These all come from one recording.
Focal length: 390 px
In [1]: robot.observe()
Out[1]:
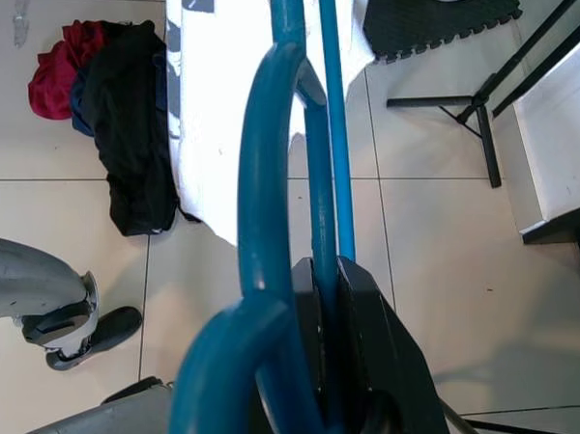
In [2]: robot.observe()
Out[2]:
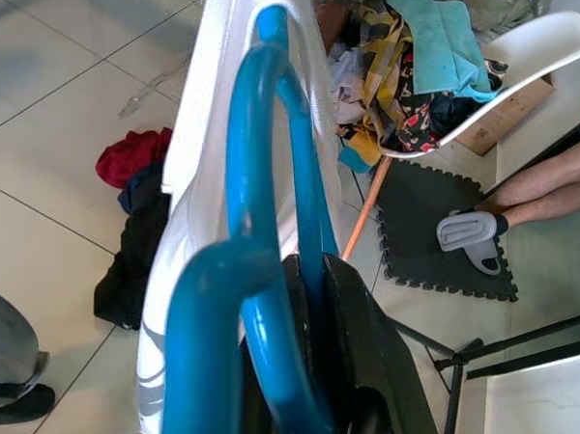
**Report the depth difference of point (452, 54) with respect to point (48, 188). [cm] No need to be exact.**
-17 cm.

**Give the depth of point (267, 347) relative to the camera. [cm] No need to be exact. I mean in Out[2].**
6 cm.

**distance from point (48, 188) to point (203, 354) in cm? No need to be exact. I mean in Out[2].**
109 cm.

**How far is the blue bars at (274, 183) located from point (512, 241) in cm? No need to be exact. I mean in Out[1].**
105 cm.

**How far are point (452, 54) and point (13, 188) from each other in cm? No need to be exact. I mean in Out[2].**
105 cm.

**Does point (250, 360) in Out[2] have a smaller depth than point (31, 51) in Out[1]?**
Yes.

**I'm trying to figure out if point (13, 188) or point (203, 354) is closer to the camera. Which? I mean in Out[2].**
Point (203, 354).

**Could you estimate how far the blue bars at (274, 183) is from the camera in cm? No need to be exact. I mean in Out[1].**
6 cm.

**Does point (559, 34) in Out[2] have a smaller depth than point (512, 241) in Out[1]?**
Yes.

